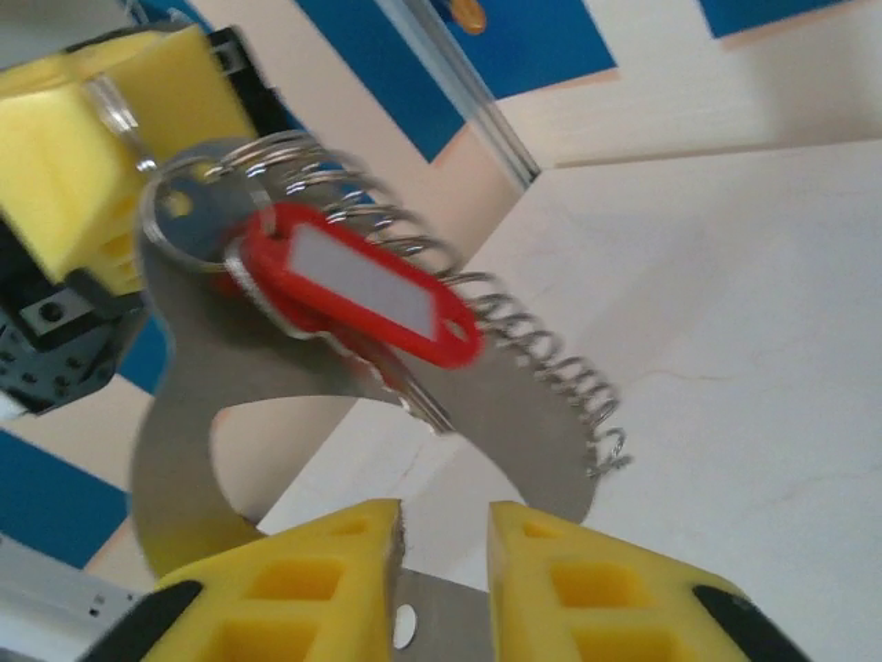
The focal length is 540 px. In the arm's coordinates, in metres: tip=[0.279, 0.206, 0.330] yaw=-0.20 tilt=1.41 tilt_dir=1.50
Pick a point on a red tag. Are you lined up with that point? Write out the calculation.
Red tag: pixel (317, 265)
Going straight down, the gripper lands: below the picture
Error right in the picture ≈ 0.007 m
Error up in the picture ≈ 0.021 m
Picture right, in the arm's axes = (cos(yaw), sin(yaw)) = (cos(-0.20), sin(-0.20)) = (0.980, -0.199)
Picture up, in the arm's axes = (-sin(yaw), cos(yaw)) = (0.199, 0.980)
Move = error right · picture right + error up · picture up = 0.007 · (0.980, -0.199) + 0.021 · (0.199, 0.980) = (0.011, 0.019) m
New position = tip + move = (0.279, 0.206) + (0.011, 0.019) = (0.290, 0.225) m
Distance to move = √(0.011² + 0.019²) = 0.022 m
Lined up (within 0.02 m)? 0.022 ≥ 0.02, so no
